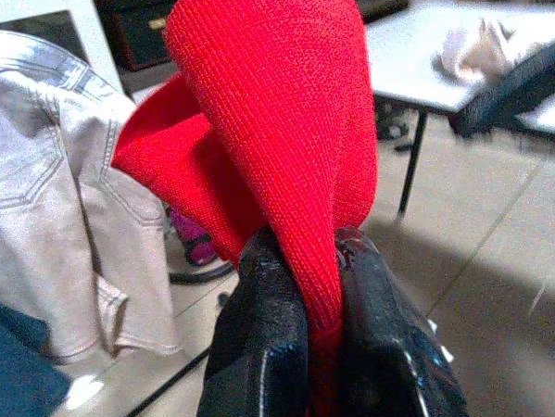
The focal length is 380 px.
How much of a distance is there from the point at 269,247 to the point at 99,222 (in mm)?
458

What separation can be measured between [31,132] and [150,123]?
1.185 ft

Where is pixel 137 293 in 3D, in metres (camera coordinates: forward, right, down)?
(0.503, -0.187, 0.113)

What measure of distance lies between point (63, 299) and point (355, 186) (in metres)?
0.48

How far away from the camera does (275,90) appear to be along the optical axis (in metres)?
0.07

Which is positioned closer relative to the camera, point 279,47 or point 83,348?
point 279,47

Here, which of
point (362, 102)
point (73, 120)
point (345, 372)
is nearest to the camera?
point (345, 372)

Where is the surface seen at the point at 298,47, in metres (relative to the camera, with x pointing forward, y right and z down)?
(0.073, 0.004, -0.031)

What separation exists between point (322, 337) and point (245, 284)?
1.6cm

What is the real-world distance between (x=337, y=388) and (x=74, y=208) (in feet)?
1.51

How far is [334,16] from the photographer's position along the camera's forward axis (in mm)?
81

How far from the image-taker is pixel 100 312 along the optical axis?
51.7cm

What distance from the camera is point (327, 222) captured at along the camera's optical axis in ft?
0.22

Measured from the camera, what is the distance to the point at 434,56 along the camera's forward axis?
0.65 metres

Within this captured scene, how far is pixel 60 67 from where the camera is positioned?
0.43 metres

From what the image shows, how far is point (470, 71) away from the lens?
0.57m

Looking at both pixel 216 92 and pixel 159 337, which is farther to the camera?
pixel 159 337

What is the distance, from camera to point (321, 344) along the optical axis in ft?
0.21

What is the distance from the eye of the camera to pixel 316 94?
0.07m

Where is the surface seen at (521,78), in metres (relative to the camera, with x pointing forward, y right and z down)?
(0.148, 0.095, -0.051)

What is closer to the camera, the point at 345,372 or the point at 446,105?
the point at 345,372

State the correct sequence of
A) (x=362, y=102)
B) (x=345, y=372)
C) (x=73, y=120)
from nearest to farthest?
(x=345, y=372) → (x=362, y=102) → (x=73, y=120)

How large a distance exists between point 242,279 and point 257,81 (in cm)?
3.6
